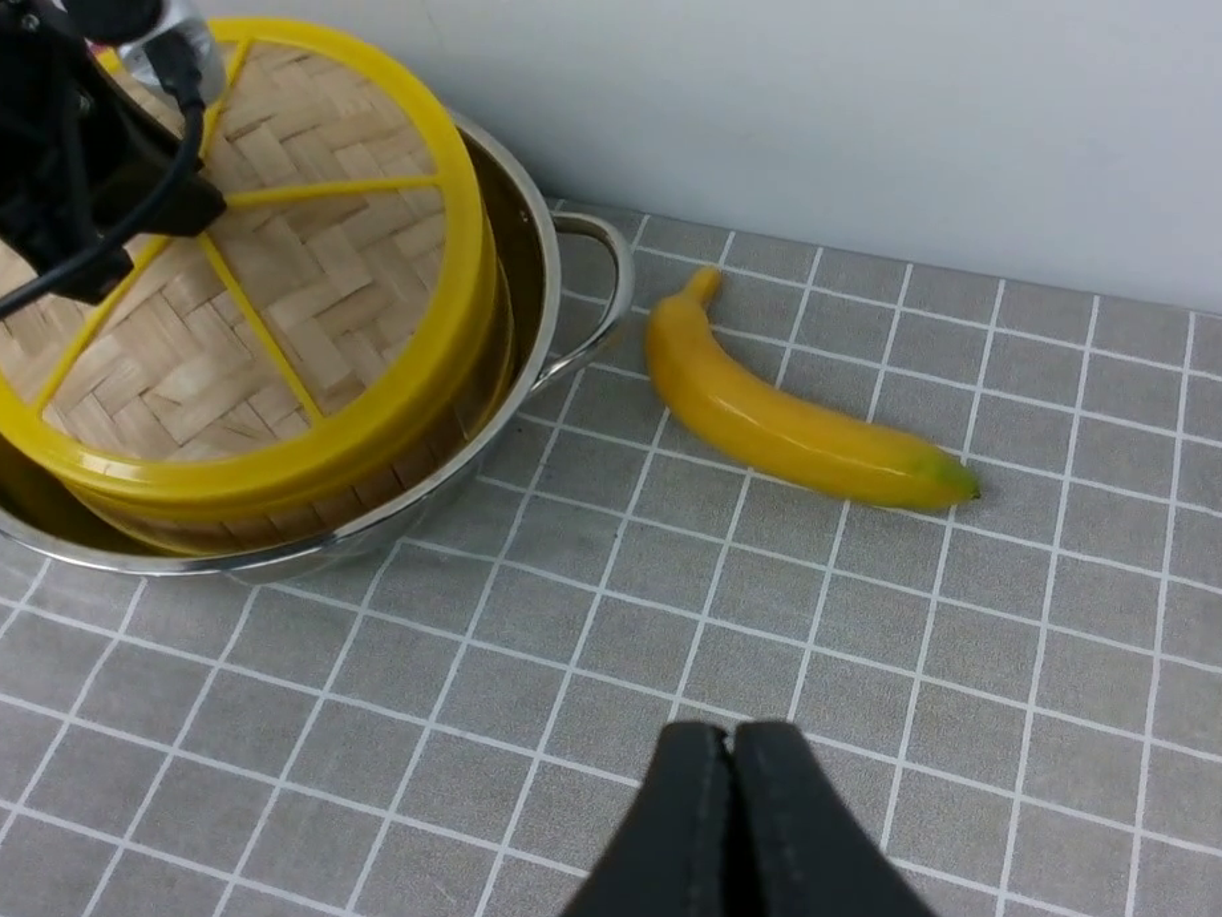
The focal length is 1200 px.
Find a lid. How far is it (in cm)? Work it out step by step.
Pixel: (179, 394)
Edges: (111, 495), (425, 89)
Size in the image = sqrt((425 - 111)**2 + (495 - 89)**2) = 513 px
Actual size ~ 22.6 cm
Depth = focal length * actual size / size in the image = 1200 * 22.6 / 513 = 52.9 cm
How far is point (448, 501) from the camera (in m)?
0.556
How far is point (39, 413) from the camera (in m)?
0.481
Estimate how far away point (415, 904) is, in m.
0.471
